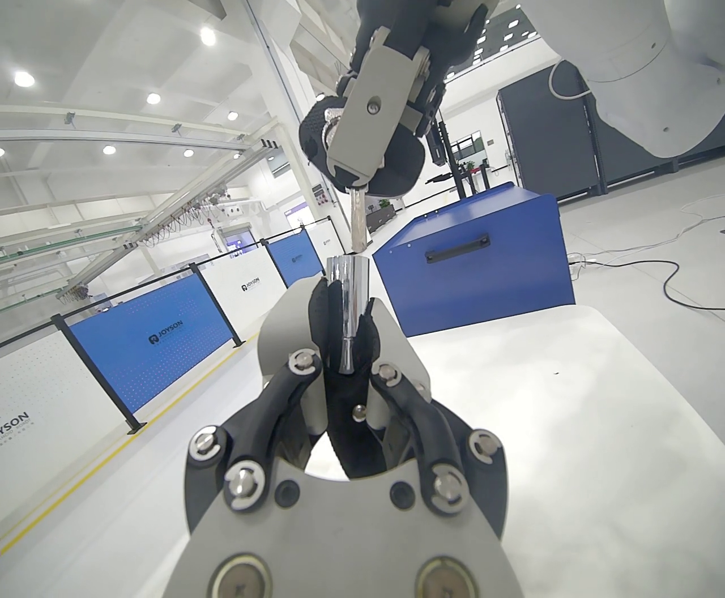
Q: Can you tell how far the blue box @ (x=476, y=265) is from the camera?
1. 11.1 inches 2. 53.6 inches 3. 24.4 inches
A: 3.
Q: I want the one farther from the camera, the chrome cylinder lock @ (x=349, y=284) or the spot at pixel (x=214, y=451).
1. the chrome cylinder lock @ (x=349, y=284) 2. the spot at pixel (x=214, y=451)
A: 1.
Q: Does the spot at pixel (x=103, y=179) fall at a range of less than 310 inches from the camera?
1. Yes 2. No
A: 1.
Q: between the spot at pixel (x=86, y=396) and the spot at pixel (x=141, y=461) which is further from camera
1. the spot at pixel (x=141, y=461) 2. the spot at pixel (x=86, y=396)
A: 2.
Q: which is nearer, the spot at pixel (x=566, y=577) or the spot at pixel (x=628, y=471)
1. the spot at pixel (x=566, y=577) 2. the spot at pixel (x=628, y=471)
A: 1.
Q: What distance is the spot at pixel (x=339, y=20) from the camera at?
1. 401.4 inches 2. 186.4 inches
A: 2.
